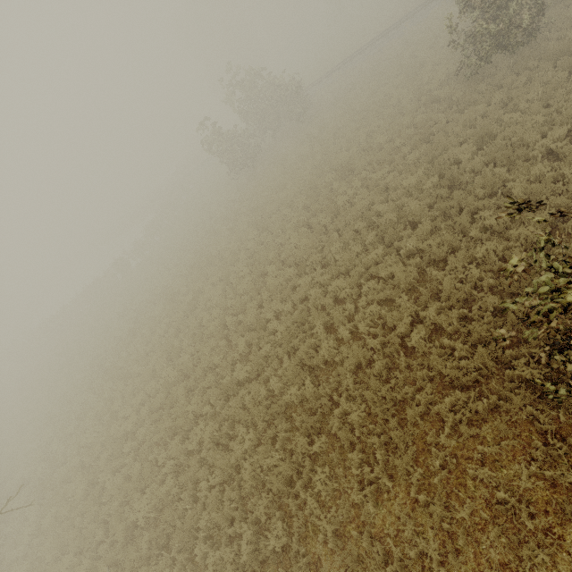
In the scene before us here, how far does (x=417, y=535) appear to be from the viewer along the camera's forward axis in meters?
5.36

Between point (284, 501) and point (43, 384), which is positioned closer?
point (284, 501)

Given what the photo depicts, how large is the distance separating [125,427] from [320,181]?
1570 centimetres

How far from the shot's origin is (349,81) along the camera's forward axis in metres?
26.3

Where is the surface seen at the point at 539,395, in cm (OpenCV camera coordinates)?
(495, 214, 559)

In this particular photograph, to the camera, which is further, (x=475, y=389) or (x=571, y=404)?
(x=475, y=389)

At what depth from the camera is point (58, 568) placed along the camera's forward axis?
9.79 m

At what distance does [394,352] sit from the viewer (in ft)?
25.0

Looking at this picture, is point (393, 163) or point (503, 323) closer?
point (503, 323)

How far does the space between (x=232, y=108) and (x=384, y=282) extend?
23560 millimetres

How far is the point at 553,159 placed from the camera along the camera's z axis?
876 centimetres

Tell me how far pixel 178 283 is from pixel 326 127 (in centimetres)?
1670

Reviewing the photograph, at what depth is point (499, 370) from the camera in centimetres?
622

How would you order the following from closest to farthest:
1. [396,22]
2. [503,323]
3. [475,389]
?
1. [475,389]
2. [503,323]
3. [396,22]

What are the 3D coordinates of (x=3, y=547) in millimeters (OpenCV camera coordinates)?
(-11907, 11004, 12039)

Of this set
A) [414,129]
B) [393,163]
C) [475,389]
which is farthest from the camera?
[414,129]

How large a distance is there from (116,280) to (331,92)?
98.2ft

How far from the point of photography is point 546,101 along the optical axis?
33.3 ft

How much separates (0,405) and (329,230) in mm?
34208

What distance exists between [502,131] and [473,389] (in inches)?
363

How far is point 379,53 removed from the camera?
2677 cm

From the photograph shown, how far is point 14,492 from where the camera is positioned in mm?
14727
